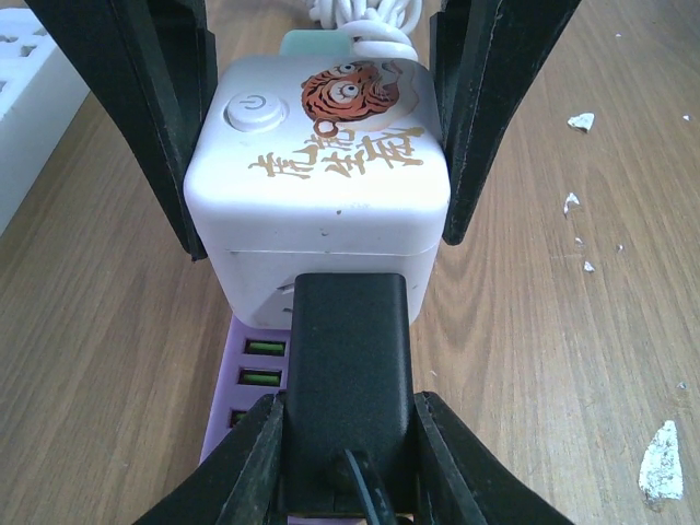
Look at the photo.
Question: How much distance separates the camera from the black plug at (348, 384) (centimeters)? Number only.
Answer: 8.5

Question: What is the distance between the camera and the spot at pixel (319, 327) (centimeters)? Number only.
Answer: 9.1

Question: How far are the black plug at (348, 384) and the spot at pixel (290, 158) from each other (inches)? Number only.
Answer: 1.9

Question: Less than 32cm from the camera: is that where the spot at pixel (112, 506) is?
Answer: Yes.

